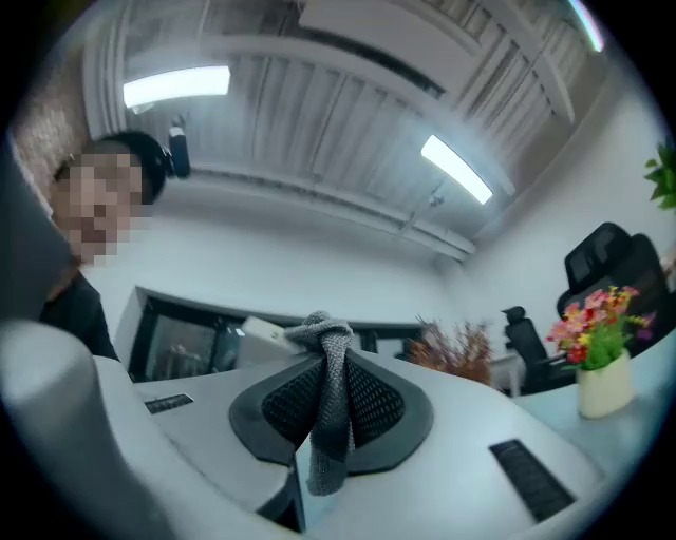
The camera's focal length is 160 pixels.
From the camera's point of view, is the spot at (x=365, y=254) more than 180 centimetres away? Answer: yes
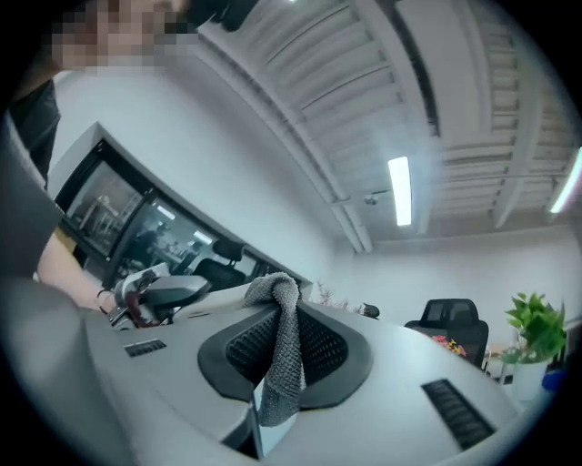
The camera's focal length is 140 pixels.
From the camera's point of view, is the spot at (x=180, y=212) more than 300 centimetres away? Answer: no
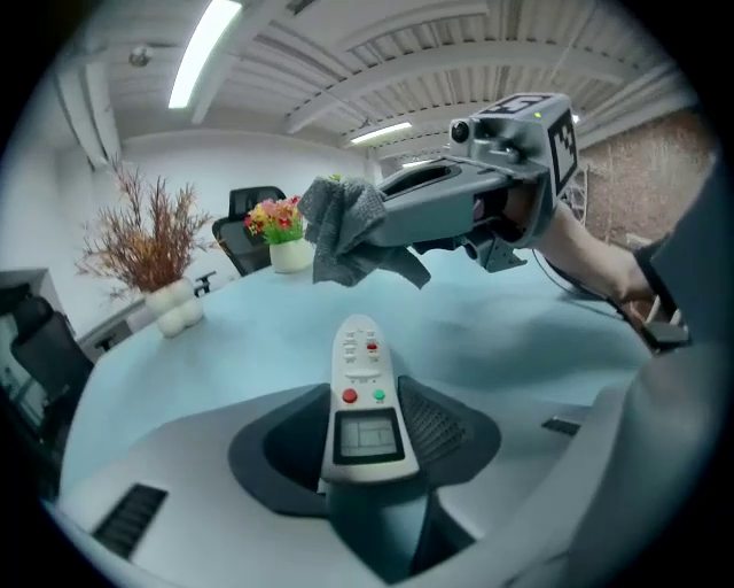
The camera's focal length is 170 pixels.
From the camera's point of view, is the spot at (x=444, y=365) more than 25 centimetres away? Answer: no
